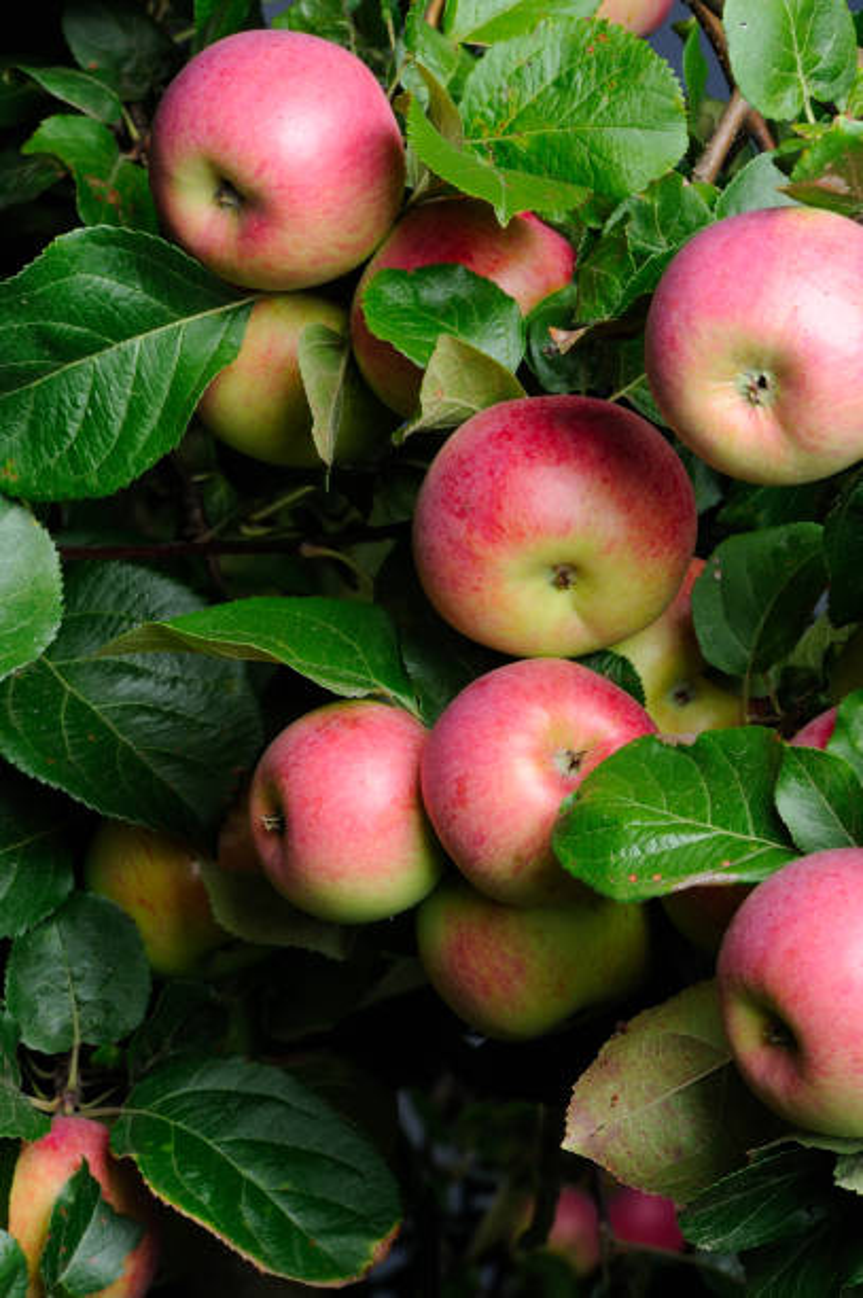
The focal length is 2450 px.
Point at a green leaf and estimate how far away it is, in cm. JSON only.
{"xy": [289, 641], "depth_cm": 63.3}
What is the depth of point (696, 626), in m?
0.667
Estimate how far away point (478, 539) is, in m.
0.633
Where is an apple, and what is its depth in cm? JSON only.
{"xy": [554, 527], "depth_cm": 62.6}
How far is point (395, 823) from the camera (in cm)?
63.2
